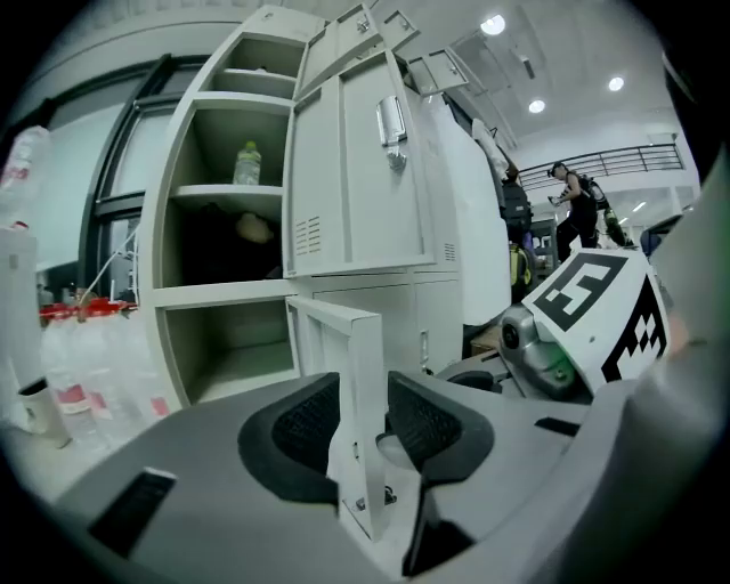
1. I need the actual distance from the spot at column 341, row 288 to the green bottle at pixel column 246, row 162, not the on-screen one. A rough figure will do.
44 centimetres.
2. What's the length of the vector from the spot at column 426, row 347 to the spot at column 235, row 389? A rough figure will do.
55 centimetres.
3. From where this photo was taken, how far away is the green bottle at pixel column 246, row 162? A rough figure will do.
35 centimetres.
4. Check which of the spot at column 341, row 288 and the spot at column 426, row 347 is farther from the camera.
The spot at column 426, row 347.
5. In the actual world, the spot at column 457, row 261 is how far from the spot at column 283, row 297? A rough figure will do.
64 centimetres.
